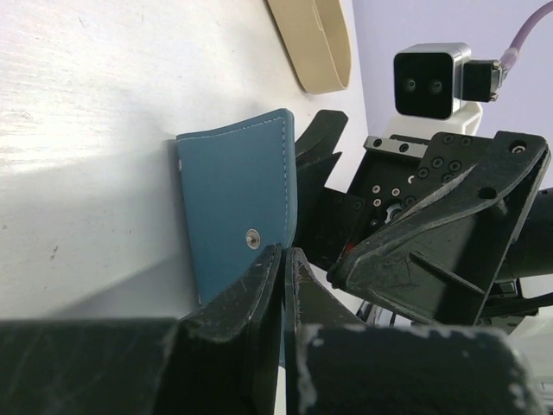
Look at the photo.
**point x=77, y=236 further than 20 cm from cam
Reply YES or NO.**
NO

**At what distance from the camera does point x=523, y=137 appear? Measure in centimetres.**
Depth: 17.0 cm.

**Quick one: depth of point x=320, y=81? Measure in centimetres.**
It's about 38.5 cm away.

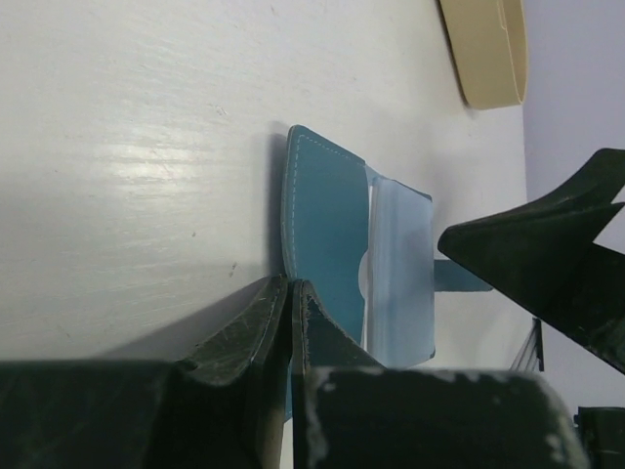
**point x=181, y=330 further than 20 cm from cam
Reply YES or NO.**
NO

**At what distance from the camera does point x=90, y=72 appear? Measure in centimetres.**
Depth: 10.1 cm.

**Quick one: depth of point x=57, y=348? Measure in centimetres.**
It's about 9.2 cm away.

